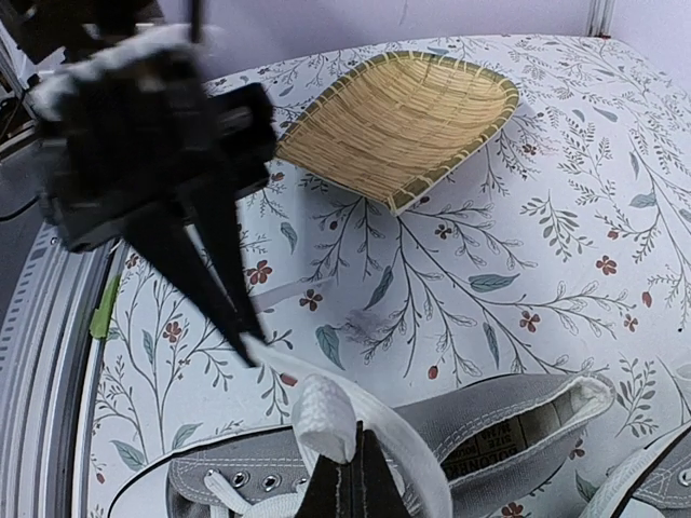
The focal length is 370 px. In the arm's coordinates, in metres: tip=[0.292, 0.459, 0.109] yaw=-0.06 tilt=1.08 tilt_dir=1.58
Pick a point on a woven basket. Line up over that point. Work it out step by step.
Woven basket: pixel (406, 116)
Going straight down, the gripper lands at: (351, 444)
Gap right in the picture ≈ 0.048 m
Gap up in the picture ≈ 0.286 m
Picture right, in the arm's axes = (cos(yaw), sin(yaw)) = (cos(-0.06), sin(-0.06)) = (0.998, -0.060)
Picture up, in the arm's axes = (-sin(yaw), cos(yaw)) = (0.060, 0.998)
Move = gap right · picture right + gap up · picture up = 0.048 · (0.998, -0.060) + 0.286 · (0.060, 0.998) = (0.065, 0.283) m
New position = tip + move = (0.292, 0.459) + (0.065, 0.283) = (0.357, 0.742) m
Distance to move = √(0.065² + 0.283²) = 0.290 m
Lined up to begin with (within 0.02 m)? 0.290 ≥ 0.02, so no
